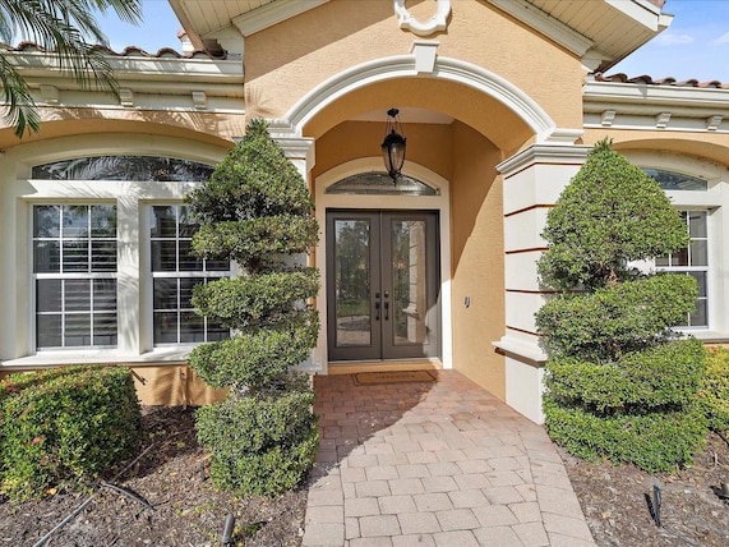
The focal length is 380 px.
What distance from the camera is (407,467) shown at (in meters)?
3.46

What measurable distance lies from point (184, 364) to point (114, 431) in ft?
4.86

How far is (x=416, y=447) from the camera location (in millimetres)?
3803

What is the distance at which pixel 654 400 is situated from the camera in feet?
11.5

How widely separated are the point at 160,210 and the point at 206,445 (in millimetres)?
3225

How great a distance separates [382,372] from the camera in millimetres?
6535

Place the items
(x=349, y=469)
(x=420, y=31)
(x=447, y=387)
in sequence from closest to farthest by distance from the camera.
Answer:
1. (x=349, y=469)
2. (x=420, y=31)
3. (x=447, y=387)

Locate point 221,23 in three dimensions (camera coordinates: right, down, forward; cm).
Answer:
(-148, -258, 389)

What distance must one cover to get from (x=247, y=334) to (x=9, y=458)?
2074mm

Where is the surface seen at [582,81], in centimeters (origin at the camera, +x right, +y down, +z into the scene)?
(257, -227, 454)

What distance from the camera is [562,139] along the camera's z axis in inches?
172

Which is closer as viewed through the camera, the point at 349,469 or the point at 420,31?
the point at 349,469

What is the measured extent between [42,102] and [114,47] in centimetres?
99

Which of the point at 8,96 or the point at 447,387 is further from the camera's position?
the point at 447,387

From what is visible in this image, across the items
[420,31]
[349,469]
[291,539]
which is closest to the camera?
[291,539]

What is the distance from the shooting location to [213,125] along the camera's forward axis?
14.0 feet

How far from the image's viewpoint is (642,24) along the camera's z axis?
4.20 metres

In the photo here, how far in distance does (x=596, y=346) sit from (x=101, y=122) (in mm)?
5798

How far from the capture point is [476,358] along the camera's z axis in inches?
230

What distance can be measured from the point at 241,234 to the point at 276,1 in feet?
8.22

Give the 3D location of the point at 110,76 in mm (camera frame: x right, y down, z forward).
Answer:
(-2701, -2095, 3980)

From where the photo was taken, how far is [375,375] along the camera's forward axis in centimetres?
637

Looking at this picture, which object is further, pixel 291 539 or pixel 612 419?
pixel 612 419
